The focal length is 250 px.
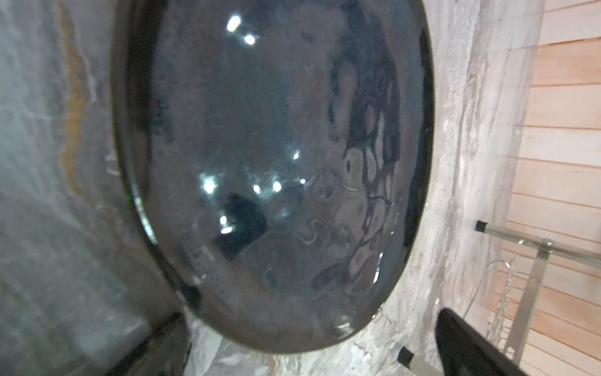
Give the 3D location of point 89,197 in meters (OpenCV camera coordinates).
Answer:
(-0.059, 0.002, 0.073)

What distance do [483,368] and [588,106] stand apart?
0.597m

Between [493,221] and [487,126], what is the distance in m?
0.232

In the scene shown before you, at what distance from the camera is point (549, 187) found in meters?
0.495

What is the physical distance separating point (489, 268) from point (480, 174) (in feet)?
1.048

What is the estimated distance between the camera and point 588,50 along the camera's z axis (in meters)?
0.389

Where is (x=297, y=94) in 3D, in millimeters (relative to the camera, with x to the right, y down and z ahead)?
(-1, -32, 92)

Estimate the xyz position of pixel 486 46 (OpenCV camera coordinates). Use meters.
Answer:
(0.196, -0.139, 0.252)

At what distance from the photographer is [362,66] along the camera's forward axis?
106 mm

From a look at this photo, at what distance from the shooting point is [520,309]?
274mm

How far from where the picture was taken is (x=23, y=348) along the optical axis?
0.072 metres

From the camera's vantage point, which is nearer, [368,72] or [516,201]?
[368,72]

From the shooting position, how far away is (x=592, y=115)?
16.30 inches

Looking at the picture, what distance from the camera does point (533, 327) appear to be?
0.628m

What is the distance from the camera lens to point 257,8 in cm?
7.4

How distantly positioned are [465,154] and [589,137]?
368 millimetres

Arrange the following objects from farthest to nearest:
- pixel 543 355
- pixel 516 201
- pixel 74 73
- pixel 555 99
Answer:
pixel 543 355
pixel 516 201
pixel 555 99
pixel 74 73

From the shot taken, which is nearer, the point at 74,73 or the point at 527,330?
the point at 74,73

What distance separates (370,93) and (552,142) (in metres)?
0.577

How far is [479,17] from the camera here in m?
0.224

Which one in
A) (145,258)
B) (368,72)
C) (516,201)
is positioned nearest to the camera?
(145,258)

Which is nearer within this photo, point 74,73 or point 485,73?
point 74,73

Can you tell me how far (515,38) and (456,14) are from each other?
20.2 cm
